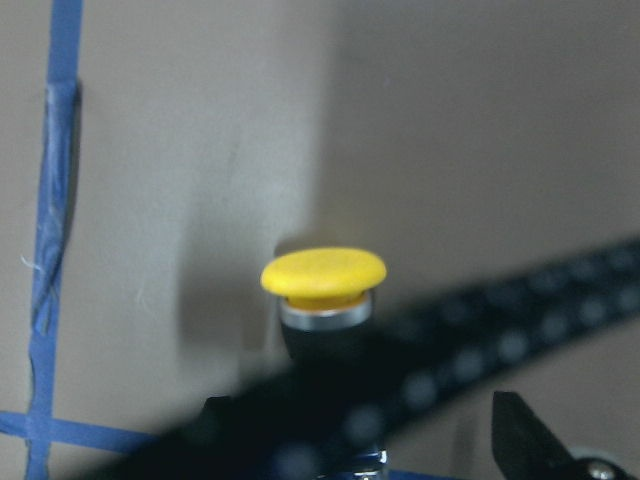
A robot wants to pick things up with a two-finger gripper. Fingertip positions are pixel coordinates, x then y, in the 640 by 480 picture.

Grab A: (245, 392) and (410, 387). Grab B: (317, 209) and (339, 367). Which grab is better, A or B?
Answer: B

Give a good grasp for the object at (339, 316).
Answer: [[238, 294], [409, 288]]

